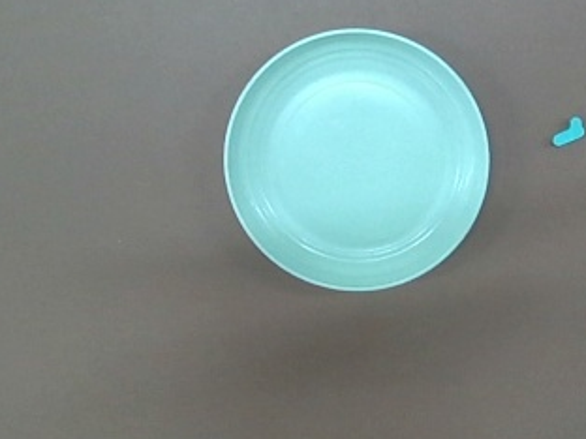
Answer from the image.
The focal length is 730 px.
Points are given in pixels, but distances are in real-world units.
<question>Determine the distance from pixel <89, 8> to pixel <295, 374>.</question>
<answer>approx 32.7 cm</answer>
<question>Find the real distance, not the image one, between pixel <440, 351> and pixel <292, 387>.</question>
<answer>roughly 12.7 cm</answer>
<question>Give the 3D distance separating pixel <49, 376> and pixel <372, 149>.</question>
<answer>Roughly 32.7 cm in a straight line.</answer>
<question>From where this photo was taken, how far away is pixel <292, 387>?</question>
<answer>That's 61.0 cm.</answer>
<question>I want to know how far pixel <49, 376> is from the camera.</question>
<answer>62.7 cm from the camera.</answer>
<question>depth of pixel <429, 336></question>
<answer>Maybe 59.0 cm.</answer>
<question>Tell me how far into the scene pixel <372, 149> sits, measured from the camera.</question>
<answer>Roughly 55.6 cm from the viewpoint.</answer>
